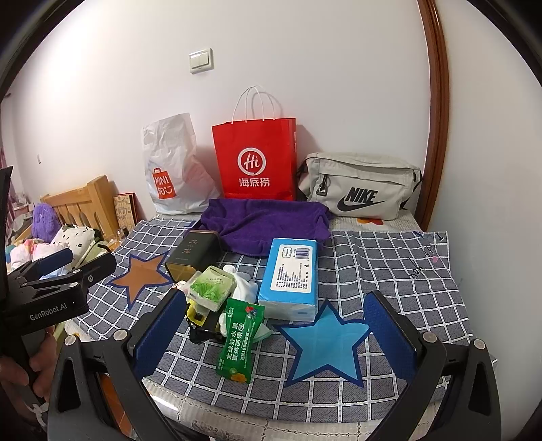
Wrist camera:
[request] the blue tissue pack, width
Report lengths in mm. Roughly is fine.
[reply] 92 millimeters.
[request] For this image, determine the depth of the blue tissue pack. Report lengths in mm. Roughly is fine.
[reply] 316 millimeters.
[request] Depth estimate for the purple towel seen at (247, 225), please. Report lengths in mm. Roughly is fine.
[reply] 576 millimeters.
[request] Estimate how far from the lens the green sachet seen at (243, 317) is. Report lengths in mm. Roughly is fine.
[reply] 279 millimeters.
